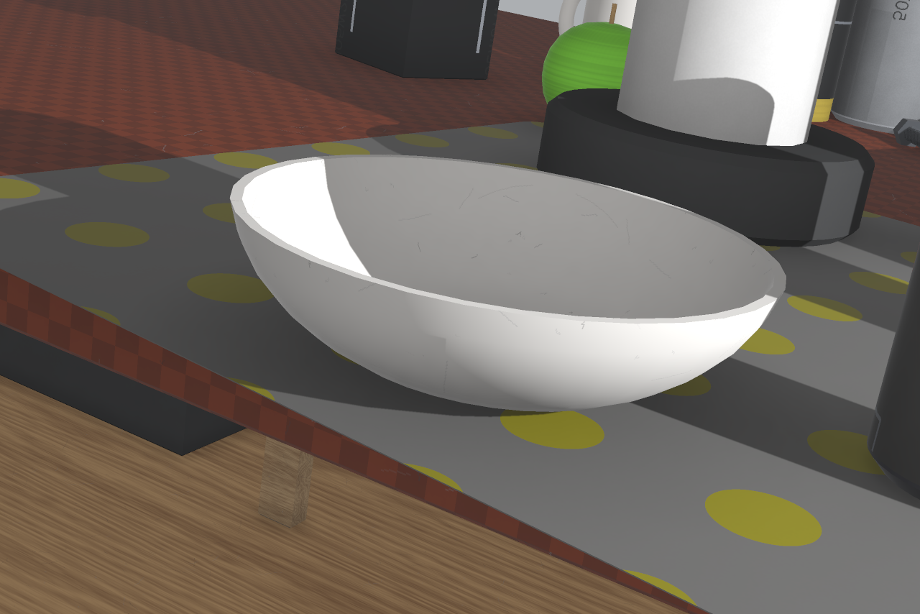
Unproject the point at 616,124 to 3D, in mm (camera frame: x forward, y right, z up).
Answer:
(535, 63, 74)

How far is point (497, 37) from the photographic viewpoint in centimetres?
103.9

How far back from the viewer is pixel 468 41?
806 millimetres

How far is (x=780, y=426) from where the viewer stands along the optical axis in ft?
1.128

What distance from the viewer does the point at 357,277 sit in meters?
0.284

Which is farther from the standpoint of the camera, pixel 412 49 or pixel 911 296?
pixel 412 49

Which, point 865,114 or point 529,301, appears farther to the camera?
point 865,114

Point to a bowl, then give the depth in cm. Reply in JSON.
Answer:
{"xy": [503, 264], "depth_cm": 40.2}

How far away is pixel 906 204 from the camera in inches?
25.52

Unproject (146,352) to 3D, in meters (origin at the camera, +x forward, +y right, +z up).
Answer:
(0.377, -0.089, -0.013)

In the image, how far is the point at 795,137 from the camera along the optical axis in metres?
0.548

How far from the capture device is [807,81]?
1.771ft

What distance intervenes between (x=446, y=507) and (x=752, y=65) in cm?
27.0

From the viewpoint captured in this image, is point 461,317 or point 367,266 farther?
point 367,266

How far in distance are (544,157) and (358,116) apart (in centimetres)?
12.8

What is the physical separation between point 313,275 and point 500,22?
886mm

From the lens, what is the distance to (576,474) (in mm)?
298

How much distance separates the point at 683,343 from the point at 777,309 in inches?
6.38
